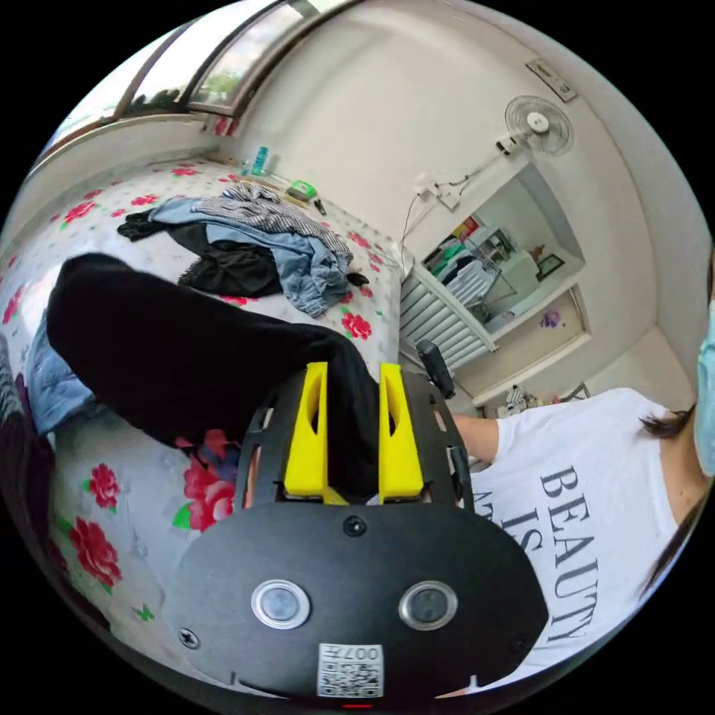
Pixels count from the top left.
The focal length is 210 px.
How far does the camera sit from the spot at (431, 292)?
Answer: 5 feet.
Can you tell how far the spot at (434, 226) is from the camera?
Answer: 4 feet.
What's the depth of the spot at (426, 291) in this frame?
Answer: 6 feet.
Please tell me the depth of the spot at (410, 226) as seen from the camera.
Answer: 5 feet.
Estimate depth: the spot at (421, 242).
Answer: 5 feet.
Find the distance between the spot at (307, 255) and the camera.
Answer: 2 feet.
